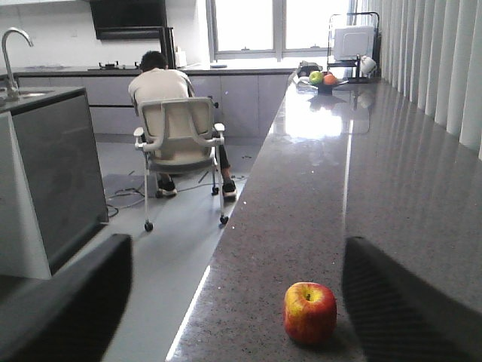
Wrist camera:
- nearer the camera, the fruit bowl at [323, 79] or the apple at [309, 312]: apple
- camera-to-dish rack at [353, 41] distance (feet): 10
